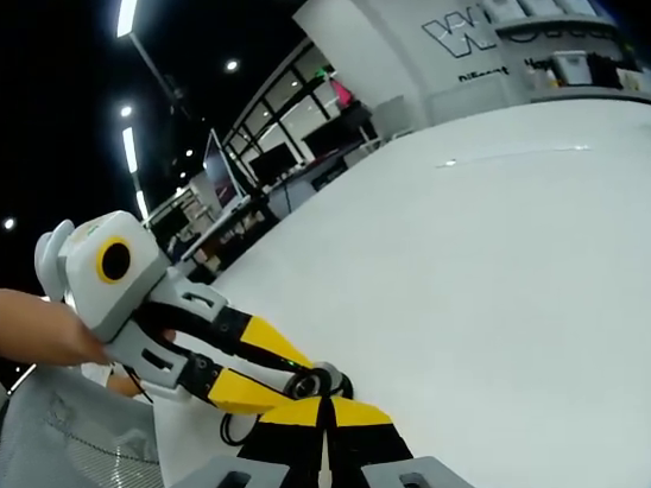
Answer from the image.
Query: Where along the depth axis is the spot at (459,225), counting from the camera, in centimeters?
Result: About 22.1 cm
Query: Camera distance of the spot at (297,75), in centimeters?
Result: About 278.3 cm
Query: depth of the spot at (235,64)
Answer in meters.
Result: About 2.293 m
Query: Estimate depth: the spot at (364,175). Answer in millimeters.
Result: About 644 mm
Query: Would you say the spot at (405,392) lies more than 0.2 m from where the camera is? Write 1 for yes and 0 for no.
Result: 0
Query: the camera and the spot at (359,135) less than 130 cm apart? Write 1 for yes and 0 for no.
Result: 0
